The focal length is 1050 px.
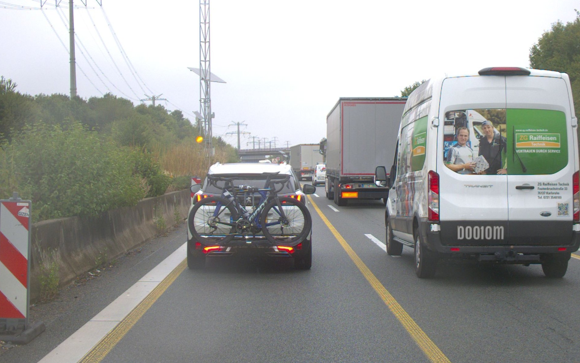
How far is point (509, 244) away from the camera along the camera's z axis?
12.8m

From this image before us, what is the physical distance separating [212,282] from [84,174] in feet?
8.41

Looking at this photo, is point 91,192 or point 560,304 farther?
point 91,192

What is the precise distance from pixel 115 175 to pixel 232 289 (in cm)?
352

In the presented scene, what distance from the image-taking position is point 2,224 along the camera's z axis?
34.1ft

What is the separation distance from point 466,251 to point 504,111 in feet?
5.78

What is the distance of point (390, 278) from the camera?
1440 cm

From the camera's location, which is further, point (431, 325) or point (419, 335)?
point (431, 325)

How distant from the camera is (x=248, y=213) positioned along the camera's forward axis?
45.6ft

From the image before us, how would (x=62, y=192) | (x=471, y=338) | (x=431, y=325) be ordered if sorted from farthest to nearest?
(x=62, y=192)
(x=431, y=325)
(x=471, y=338)

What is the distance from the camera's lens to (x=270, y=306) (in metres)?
11.5

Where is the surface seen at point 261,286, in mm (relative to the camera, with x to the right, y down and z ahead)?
(-366, 1356, 13575)

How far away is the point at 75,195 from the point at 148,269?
180cm

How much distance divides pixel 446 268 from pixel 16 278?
20.4 feet

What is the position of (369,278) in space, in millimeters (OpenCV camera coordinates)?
(1085, 1315, 14336)

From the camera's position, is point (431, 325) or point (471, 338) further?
point (431, 325)

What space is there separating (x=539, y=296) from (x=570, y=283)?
119 centimetres

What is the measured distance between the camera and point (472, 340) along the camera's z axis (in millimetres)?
9252

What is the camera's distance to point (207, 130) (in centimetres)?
5136

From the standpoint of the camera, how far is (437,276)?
1360 cm

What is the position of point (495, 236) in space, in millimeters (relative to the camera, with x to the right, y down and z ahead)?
(2495, 668, 12731)

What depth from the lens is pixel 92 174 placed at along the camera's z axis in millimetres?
15021

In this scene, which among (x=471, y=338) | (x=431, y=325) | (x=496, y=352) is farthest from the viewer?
(x=431, y=325)
